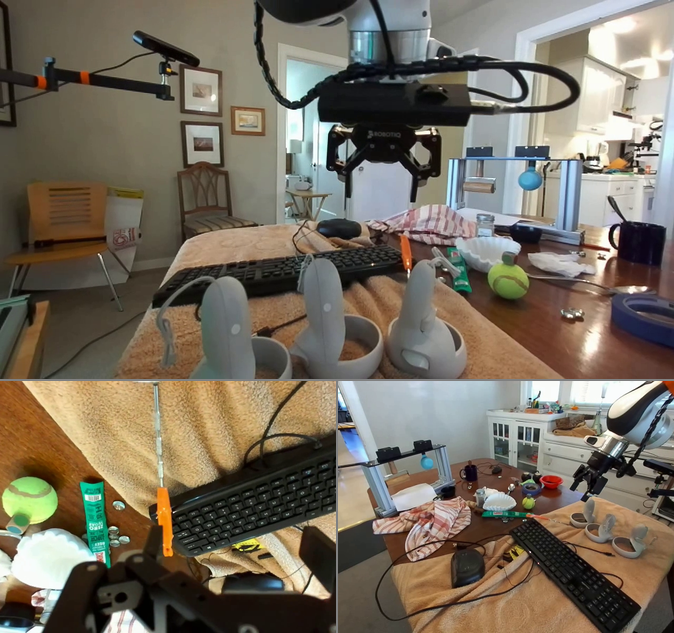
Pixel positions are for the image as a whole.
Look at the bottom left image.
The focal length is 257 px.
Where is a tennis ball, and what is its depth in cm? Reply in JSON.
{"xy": [31, 502], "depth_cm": 32.2}
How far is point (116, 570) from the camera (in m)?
0.115
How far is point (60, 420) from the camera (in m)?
0.294
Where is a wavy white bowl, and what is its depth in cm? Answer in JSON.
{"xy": [50, 560], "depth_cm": 42.9}
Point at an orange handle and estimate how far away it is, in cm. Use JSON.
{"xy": [165, 519], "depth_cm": 31.9}
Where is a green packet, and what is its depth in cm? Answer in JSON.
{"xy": [97, 524], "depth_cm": 40.9}
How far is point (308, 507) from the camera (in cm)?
36.7
